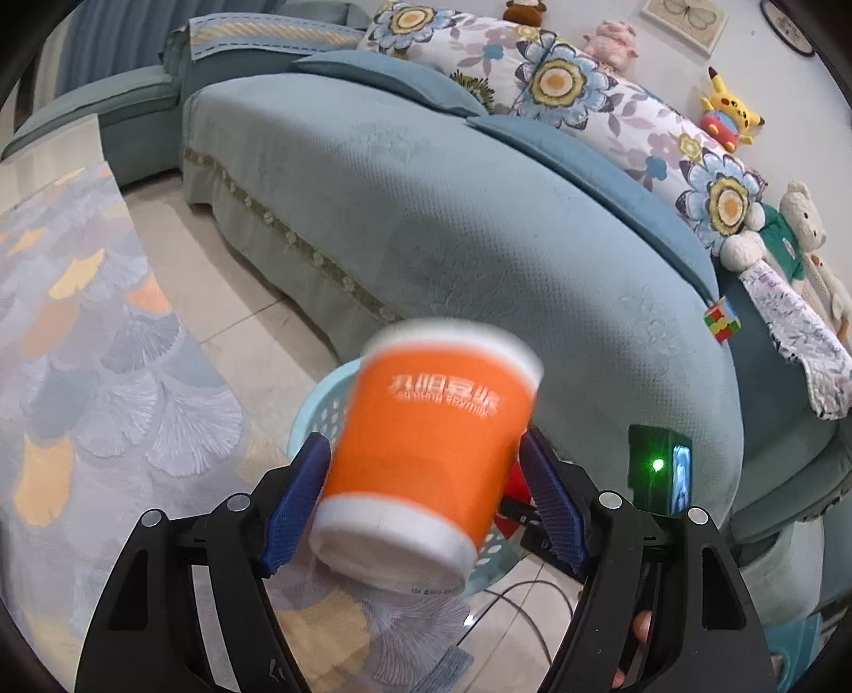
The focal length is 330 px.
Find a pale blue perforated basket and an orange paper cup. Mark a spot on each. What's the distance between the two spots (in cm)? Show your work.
Pale blue perforated basket: at (320, 405), depth ≈ 30.5 cm
Orange paper cup: at (432, 453), depth ≈ 9.6 cm
Gap in the image plane ≈ 10.7 cm
Depth gap = 30.5 - 9.6 = 20.9 cm
Total distance = √(gap in the image plane² + depth gap²) = √(10.7² + 20.9²) = 23.5 cm
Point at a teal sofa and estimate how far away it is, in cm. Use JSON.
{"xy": [453, 214], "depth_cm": 35.7}
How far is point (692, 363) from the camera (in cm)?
32.9
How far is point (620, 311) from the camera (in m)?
0.328
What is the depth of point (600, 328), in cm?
32.6
